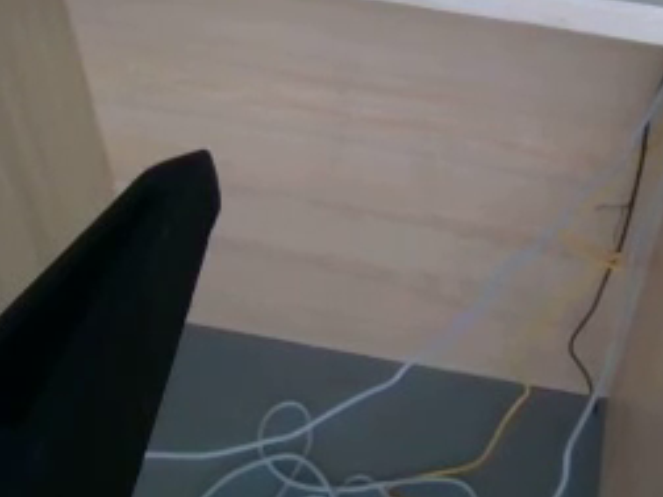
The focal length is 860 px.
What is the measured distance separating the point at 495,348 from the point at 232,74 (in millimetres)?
562

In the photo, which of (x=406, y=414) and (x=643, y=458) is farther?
(x=406, y=414)

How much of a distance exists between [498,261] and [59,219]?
558 mm

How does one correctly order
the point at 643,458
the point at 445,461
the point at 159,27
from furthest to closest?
the point at 445,461
the point at 159,27
the point at 643,458

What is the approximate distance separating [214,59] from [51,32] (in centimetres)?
17.7

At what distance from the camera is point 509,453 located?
4.101ft

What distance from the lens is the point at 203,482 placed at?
1.314 meters

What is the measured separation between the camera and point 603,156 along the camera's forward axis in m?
0.979

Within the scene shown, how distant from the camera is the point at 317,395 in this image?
1360 mm

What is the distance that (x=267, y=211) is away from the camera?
3.970 ft

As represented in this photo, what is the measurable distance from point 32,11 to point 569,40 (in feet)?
1.904

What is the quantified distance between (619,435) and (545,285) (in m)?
0.222

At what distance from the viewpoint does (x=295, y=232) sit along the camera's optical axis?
48.25 inches

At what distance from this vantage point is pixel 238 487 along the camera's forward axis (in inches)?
50.91

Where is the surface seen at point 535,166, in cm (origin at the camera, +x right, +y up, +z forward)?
(25.2, 9.8, 102.0)

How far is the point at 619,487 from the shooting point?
102.1cm

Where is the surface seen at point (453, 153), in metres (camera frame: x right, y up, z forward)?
(0.156, 0.115, 1.045)

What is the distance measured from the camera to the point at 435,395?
132.4 cm

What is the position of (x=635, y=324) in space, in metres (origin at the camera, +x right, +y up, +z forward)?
(0.406, -0.103, 1.094)

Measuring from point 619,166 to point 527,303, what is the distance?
28.6 cm

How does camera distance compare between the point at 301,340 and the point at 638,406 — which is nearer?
the point at 638,406

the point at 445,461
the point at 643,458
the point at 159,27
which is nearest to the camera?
the point at 643,458

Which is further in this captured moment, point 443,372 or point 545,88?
point 443,372
